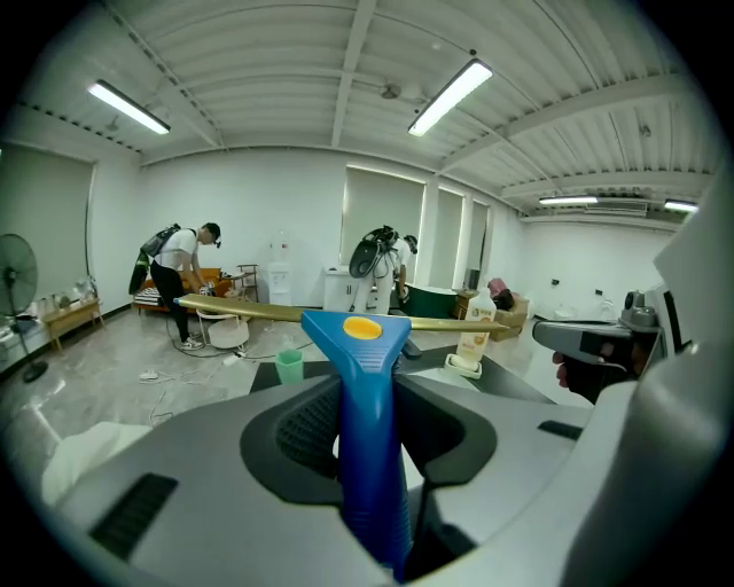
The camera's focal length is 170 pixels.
Prompt: Is the spot at pixel (405, 149) in excess of 1m from the lens? Yes or no?
Response: yes

Prompt: Between the handle at (365, 389) and the spot at pixel (479, 177), which is further from where the shot was taken? Use a full sentence.
Response: Ranking the spot at pixel (479, 177) and the handle at (365, 389) by depth, the farther comes out as the spot at pixel (479, 177).

